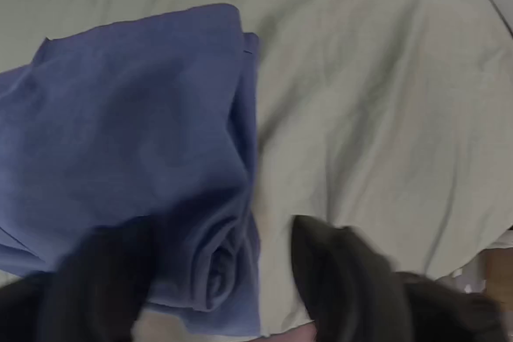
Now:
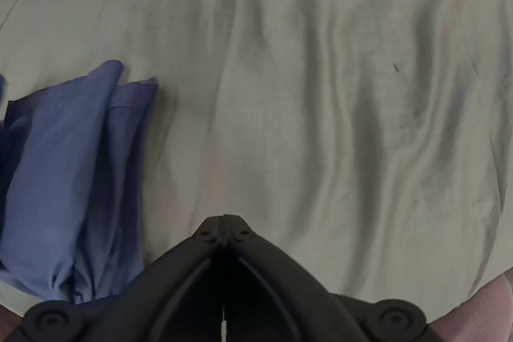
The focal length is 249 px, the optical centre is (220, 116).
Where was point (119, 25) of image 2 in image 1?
[14, 29]
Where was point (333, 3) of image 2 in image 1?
[174, 9]
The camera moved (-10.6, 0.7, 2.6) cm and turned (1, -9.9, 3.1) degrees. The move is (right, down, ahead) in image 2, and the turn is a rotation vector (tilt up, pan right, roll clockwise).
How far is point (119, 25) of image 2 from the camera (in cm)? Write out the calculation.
In image 1: (14, 29)
Lens distortion: too large to triangulate
Depth ≈ 23.4 cm
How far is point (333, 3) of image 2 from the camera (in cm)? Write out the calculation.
In image 1: (174, 9)
Lens distortion: too large to triangulate
Depth ≈ 18.3 cm
